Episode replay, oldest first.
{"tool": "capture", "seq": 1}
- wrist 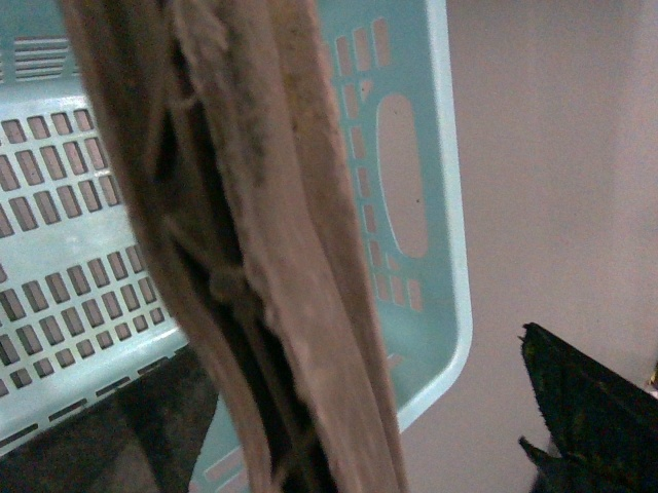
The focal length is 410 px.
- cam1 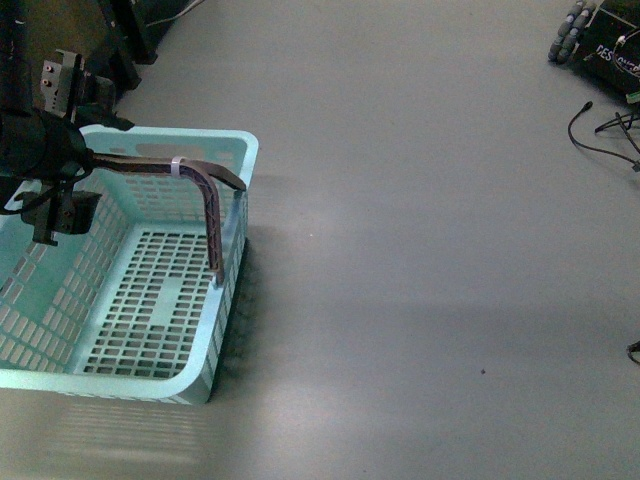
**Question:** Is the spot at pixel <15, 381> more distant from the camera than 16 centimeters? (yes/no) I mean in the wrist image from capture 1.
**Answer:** yes

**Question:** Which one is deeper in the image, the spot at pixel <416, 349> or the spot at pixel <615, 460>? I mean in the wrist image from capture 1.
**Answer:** the spot at pixel <416, 349>

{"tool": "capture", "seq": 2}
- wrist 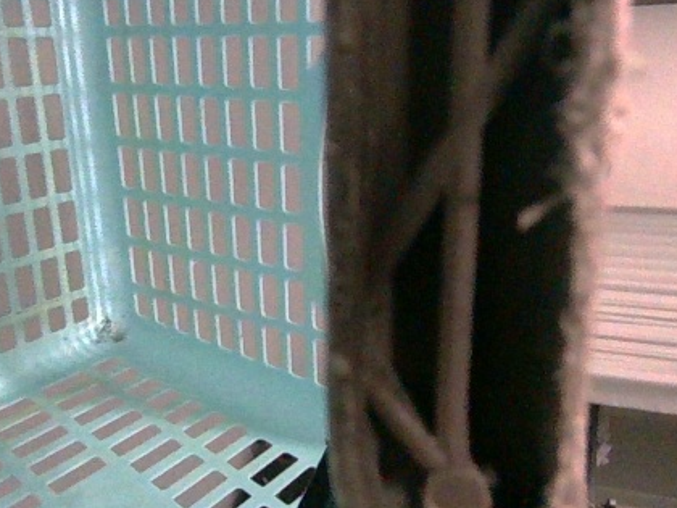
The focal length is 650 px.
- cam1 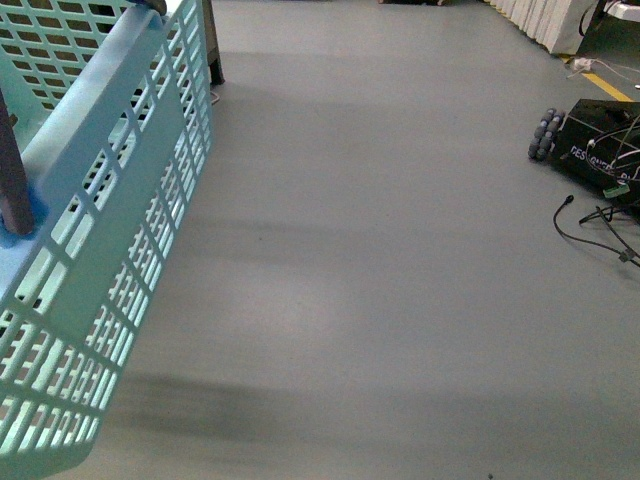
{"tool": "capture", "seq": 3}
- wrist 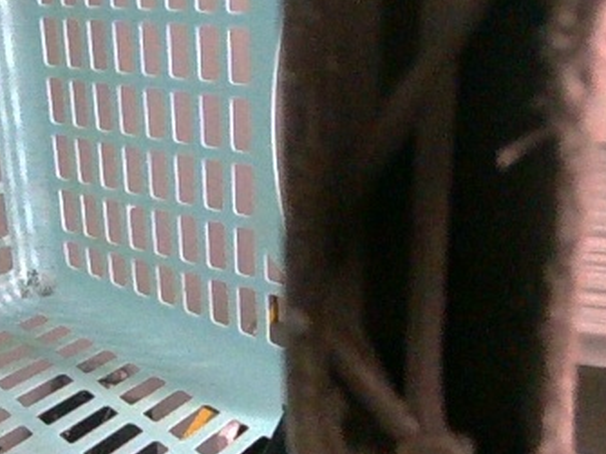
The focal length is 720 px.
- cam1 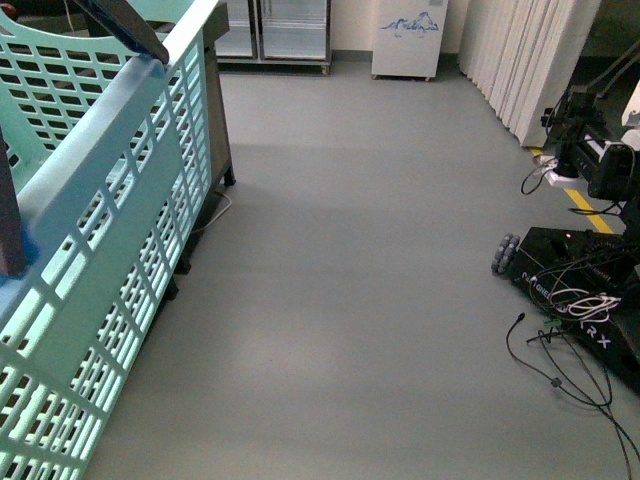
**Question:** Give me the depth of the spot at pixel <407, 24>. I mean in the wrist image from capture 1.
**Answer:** approximately 21.0 centimeters

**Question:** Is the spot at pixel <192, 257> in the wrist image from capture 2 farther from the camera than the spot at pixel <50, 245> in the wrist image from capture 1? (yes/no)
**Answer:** yes

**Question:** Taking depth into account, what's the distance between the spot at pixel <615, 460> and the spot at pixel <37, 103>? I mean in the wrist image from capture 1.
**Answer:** approximately 30.9 centimeters

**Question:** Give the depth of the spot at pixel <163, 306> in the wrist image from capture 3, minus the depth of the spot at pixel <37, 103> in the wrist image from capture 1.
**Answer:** 9.8 centimeters

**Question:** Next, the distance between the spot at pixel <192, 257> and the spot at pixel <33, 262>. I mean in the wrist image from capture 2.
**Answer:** approximately 8.3 centimeters

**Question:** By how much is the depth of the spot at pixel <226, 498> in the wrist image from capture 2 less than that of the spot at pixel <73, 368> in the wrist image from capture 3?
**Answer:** 5.3 centimeters

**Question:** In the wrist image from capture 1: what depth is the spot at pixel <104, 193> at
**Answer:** approximately 27.4 centimeters

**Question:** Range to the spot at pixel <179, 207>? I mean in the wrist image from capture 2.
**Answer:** approximately 32.5 centimeters

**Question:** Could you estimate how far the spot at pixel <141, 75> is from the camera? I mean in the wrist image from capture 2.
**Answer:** approximately 31.3 centimeters

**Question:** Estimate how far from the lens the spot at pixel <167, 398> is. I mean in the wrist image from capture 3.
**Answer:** approximately 31.1 centimeters

